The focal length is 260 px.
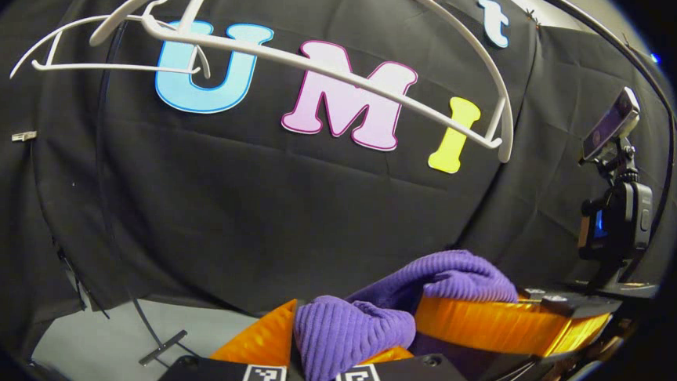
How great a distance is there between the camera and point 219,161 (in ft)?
2.011

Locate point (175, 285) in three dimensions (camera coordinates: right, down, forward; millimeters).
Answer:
(-634, 441, 774)

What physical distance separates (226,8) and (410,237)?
3.340 feet

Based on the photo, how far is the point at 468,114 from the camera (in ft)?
2.400

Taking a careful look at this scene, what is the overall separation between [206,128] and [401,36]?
628 millimetres

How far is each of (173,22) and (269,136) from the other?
19.15 inches

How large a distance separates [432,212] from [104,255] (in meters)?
1.284

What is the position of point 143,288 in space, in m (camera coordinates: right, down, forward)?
(-0.823, 0.495, 0.758)

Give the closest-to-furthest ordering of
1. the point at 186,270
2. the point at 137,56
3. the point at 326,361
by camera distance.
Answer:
the point at 326,361
the point at 137,56
the point at 186,270

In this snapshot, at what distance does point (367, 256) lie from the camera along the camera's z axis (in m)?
0.857

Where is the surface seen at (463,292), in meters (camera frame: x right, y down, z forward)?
(0.068, 0.061, 0.112)

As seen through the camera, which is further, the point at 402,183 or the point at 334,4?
the point at 402,183

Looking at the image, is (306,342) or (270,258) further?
(270,258)

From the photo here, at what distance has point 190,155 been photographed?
0.585 m

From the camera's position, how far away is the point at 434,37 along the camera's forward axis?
60.2cm

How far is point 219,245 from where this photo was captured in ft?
2.354

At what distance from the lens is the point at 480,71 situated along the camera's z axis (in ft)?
2.223

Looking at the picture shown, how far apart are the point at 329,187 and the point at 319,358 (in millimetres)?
649

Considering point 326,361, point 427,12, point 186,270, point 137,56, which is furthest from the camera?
point 186,270

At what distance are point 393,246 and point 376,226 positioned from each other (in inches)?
5.24

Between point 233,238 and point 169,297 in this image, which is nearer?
point 233,238

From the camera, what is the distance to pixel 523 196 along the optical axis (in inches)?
32.60

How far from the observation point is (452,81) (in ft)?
2.214
